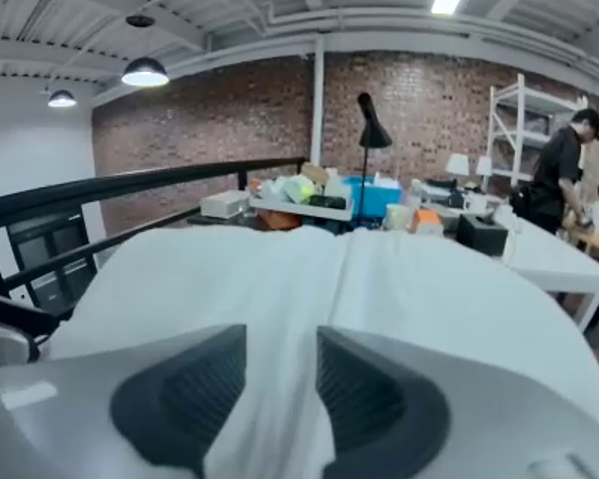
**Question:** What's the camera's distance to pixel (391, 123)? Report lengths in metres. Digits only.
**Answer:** 2.400

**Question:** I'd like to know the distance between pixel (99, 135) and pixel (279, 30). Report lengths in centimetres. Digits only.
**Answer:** 492.4

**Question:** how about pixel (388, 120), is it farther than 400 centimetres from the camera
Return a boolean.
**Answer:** False

